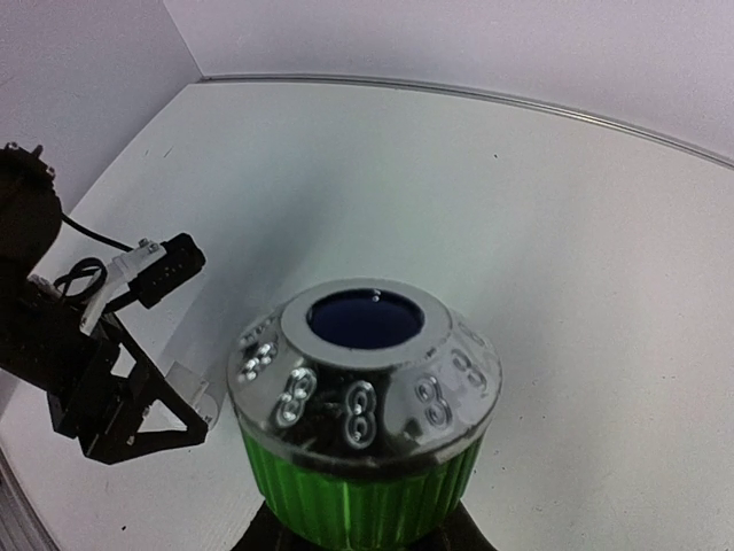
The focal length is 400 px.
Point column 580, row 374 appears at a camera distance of 26 centimetres.
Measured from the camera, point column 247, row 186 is 46 centimetres away.
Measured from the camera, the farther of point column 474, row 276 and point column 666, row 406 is point column 474, row 276.
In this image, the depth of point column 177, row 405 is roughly 22 centimetres.
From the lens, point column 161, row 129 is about 62 centimetres away.
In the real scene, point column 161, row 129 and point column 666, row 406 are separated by 80 centimetres, point to point.
